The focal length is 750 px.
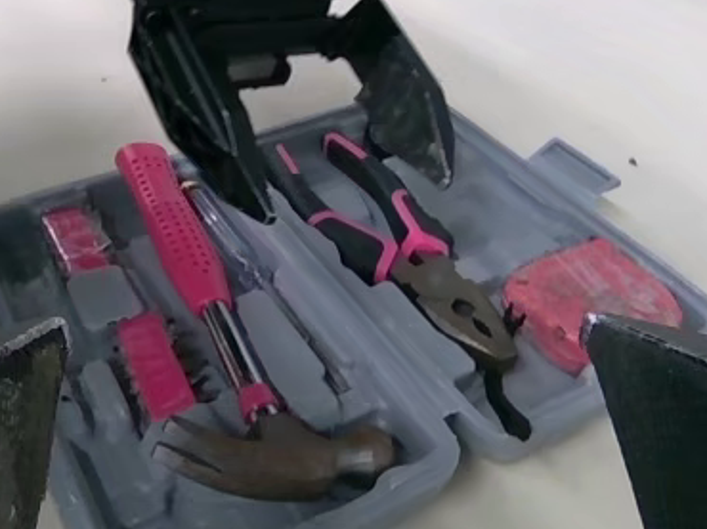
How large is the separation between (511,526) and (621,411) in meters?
0.15

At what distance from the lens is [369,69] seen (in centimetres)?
28.2

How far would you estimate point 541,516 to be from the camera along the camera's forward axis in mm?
239

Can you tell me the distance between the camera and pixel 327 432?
247mm

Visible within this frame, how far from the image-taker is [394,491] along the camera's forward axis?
225 millimetres

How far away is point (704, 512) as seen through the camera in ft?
0.27

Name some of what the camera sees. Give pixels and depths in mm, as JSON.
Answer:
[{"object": "brown-headed hammer", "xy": [285, 451], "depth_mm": 225}, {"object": "pink-handled screwdriver", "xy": [169, 230], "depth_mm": 293}]

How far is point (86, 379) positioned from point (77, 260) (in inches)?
2.36

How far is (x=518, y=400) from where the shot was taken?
0.860 ft

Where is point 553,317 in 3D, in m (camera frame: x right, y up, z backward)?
(0.071, -0.020, -0.285)

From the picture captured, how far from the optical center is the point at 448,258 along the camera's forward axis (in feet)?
1.00

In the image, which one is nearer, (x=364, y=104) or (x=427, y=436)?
(x=427, y=436)

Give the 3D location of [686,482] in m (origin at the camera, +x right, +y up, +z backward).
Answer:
(0.035, -0.023, -0.084)

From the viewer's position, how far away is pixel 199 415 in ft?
0.79

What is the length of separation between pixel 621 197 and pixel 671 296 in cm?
9.0

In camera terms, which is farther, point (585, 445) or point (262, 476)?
point (585, 445)

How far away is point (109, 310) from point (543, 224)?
189 millimetres

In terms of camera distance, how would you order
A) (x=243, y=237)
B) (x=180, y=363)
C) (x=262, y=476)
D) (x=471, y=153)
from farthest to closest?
(x=471, y=153) > (x=243, y=237) > (x=180, y=363) > (x=262, y=476)
